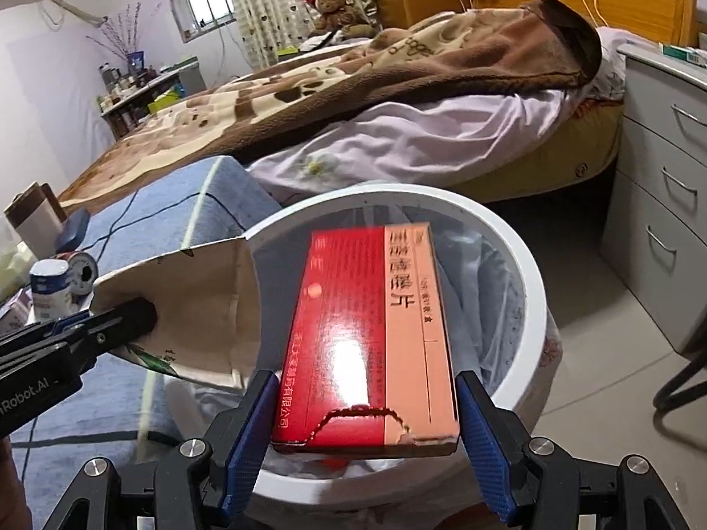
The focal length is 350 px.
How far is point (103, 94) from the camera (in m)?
1.800
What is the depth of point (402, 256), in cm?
15.1
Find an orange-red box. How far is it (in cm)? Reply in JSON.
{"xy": [365, 375], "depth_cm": 11.2}
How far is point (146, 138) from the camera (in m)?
1.063
